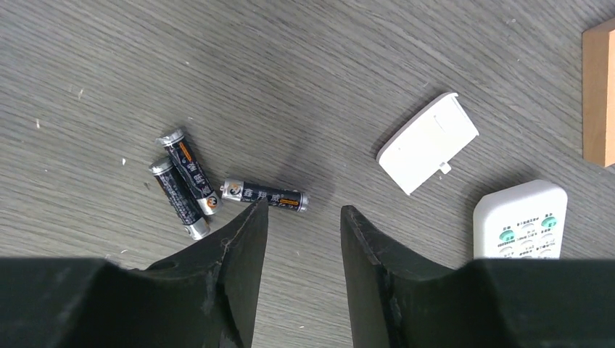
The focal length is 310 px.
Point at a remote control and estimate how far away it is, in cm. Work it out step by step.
Pixel: (519, 213)
Endpoints: (473, 219), (564, 219)
Apparent span = 564 - 473 = 91 px
Real span ≈ 5.1 cm
Depth = focal length · real span / apparent span = 310 · 5.1 / 91 = 17.4 cm
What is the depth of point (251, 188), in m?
0.150
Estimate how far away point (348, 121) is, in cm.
15.2
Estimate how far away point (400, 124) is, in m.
0.158
